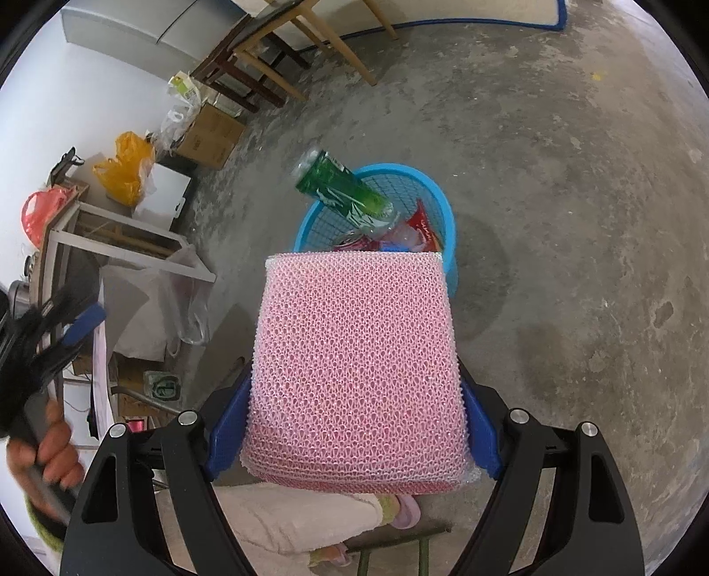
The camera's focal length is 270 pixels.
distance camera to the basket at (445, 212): 29.7 cm
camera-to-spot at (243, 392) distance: 8.9 cm
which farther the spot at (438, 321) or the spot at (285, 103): The spot at (285, 103)
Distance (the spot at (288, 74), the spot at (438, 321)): 157.4 cm
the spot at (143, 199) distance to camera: 120.4 cm
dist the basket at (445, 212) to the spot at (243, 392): 28.8 cm
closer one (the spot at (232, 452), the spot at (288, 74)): The spot at (232, 452)
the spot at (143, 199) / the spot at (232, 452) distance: 175.6 cm
